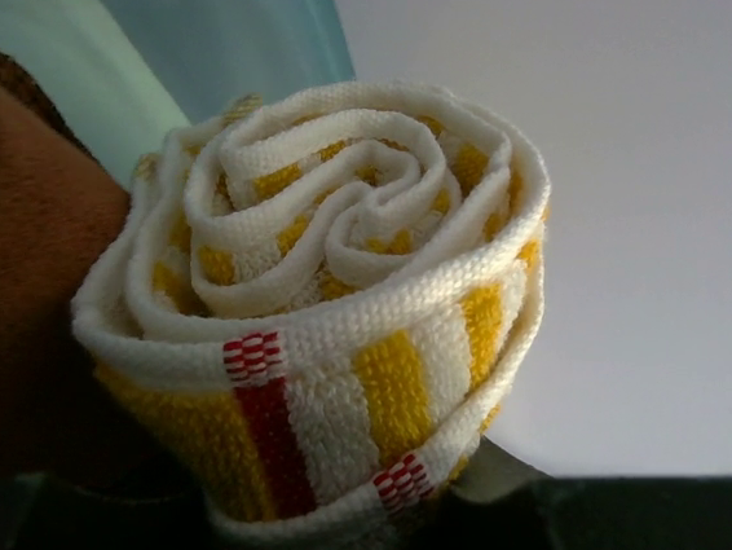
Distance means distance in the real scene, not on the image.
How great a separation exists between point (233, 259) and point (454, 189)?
0.039 m

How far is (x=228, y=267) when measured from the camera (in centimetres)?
8.4

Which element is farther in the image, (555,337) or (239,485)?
(555,337)

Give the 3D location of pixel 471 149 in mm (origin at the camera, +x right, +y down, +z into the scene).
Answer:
(19, -23, 93)

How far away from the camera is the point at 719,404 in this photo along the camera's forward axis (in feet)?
1.331

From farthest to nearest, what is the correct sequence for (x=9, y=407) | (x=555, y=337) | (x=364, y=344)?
(x=555, y=337) → (x=9, y=407) → (x=364, y=344)

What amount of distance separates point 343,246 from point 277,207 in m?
0.015

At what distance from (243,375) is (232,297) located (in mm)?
22

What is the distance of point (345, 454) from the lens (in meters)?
0.067

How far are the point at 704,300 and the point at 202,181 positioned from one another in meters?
0.313

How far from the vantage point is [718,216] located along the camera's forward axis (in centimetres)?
24.0

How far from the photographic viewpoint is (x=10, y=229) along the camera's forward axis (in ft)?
0.292

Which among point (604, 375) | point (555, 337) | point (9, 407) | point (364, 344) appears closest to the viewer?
point (364, 344)

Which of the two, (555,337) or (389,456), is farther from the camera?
(555,337)

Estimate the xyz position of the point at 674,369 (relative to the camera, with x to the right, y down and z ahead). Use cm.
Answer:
(23.4, 7.2, 37.3)

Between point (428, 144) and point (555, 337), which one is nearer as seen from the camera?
point (428, 144)

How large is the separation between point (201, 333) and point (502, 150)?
2.27 inches

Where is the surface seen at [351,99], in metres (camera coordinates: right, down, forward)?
(-0.003, -0.035, 0.101)

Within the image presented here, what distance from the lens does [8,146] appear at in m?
0.091

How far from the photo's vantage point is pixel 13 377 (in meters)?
0.090

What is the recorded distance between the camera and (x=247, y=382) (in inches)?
2.45

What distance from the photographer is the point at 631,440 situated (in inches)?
20.81
